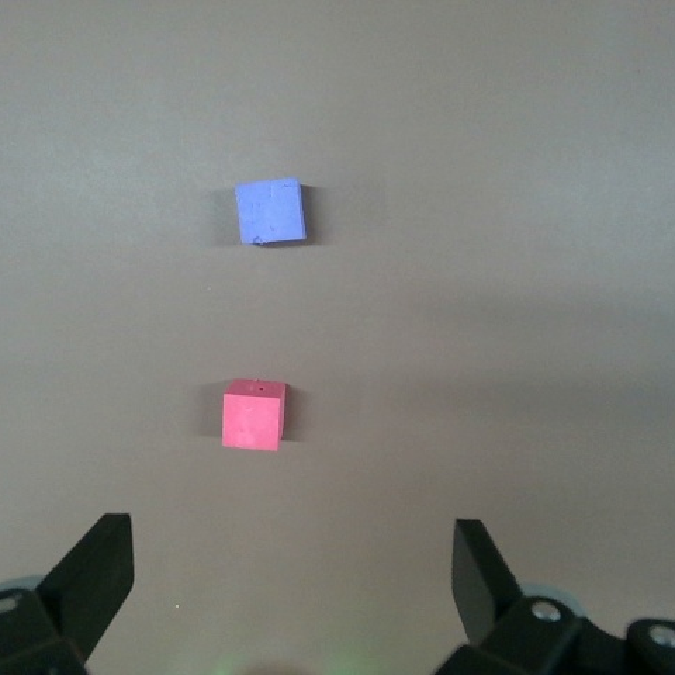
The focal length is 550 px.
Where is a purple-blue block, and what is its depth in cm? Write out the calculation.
Location: (269, 204)
Edges: (239, 215), (301, 208)
Apparent span = √((301 - 239)² + (215 - 208)²) = 62 px
True span ≈ 6.1 cm
Distance from the camera = focal length · true span / apparent span = 550 · 6.1 / 62 = 54.1 cm
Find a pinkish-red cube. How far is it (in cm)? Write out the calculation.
Location: (253, 401)
Edges: (250, 449), (256, 380)
Apparent span = √((256 - 250)² + (449 - 380)²) = 69 px
True span ≈ 7.5 cm
Distance from the camera = focal length · true span / apparent span = 550 · 7.5 / 69 = 59.8 cm
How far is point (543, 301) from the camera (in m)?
0.60
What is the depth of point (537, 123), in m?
0.57
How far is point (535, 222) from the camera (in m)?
0.59
